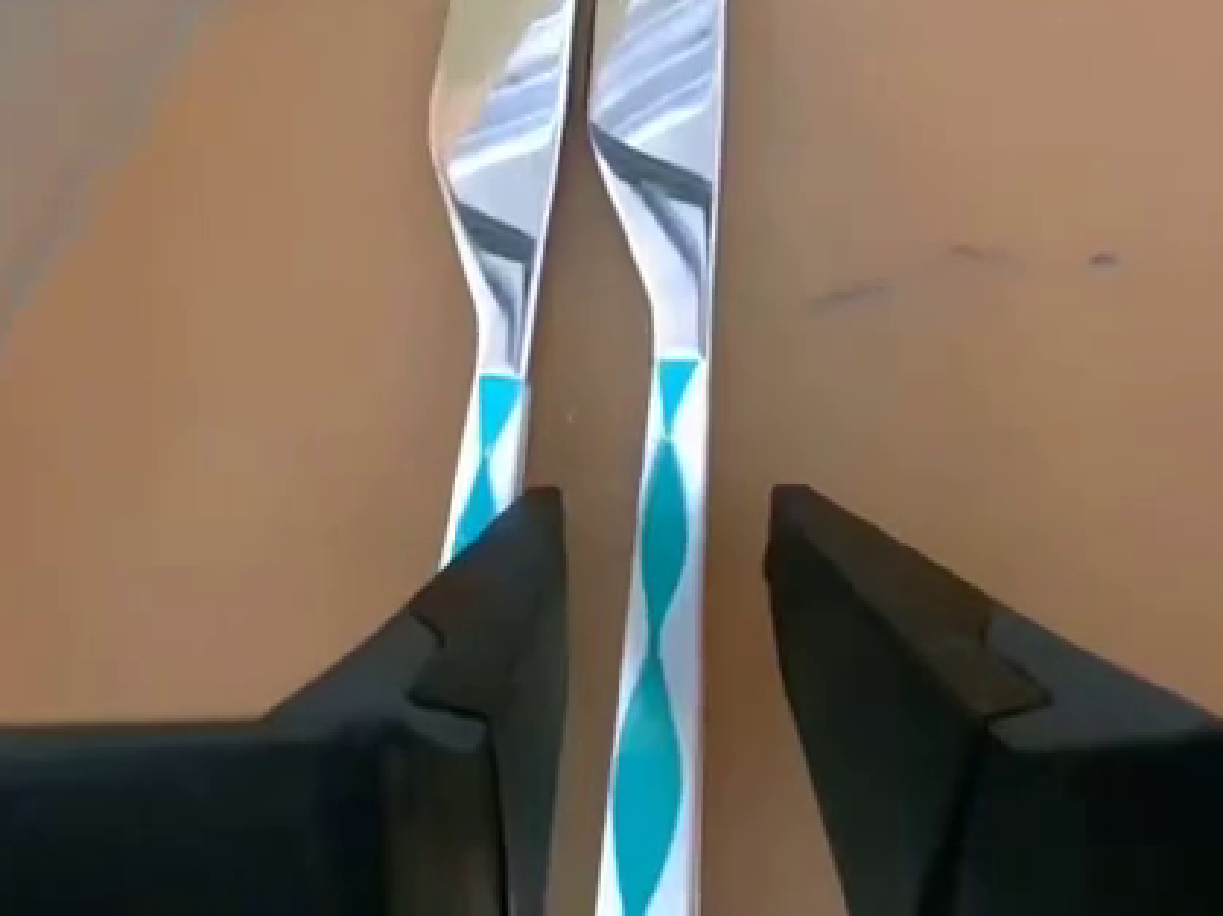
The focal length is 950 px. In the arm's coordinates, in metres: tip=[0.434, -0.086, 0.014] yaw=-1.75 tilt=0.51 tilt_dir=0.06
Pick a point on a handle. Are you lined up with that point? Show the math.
Handle: at (652, 803)
Going straight down, the gripper lands at: (660, 544)
Gap right in the image: about -0.002 m
Gap up in the image: about -0.031 m
Image right, in the arm's axes = (cos(yaw), sin(yaw)) = (cos(-1.75), sin(-1.75)) = (-0.178, -0.984)
Image up, in the arm's axes = (-sin(yaw), cos(yaw)) = (0.984, -0.178)
Move = gap right * image right + gap up * image up = -0.002 * (-0.178, -0.984) + (-0.031) * (0.984, -0.178) = (-0.030, 0.007) m
New position = tip + move = (0.434, -0.086) + (-0.030, 0.007) = (0.404, -0.079) m
Length of the move = sqrt((-0.030)^2 + 0.007^2) = 0.031 m
Lined up (within 0.02 m)? 0.031 >= 0.02, so no
